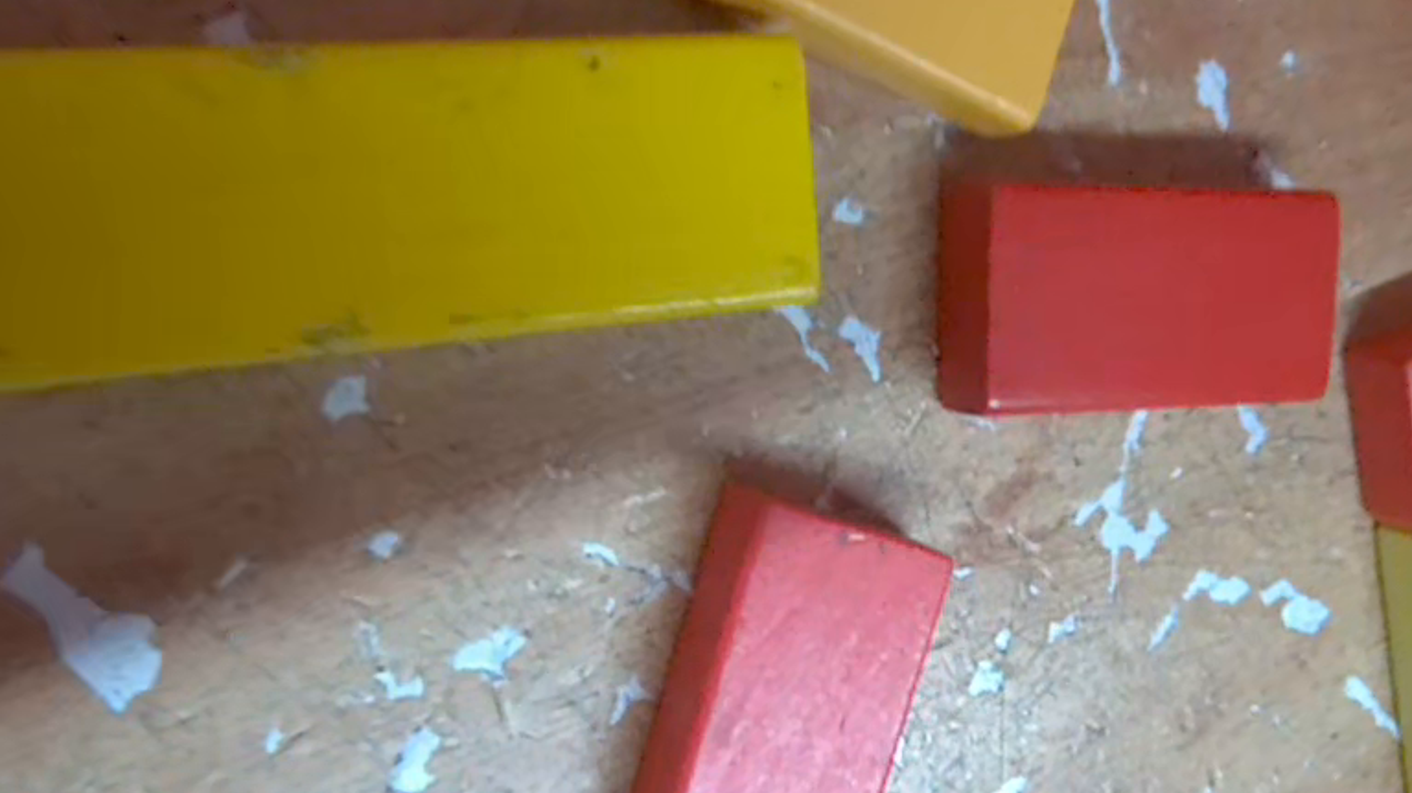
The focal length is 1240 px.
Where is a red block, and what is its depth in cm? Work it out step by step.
Location: (816, 608)
Edges: (656, 718), (884, 789)
Span in the image = √((884 − 656)² + (789 − 718)²) = 239 px
True span ≈ 3.2 cm
Depth = focal length × true span ÷ span in the image = 1240 × 3.2 ÷ 239 = 16.6 cm
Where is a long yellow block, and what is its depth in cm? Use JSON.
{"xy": [288, 201], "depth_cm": 12.7}
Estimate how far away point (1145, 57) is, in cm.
18.0
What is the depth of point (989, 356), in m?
0.164
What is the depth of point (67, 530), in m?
0.137
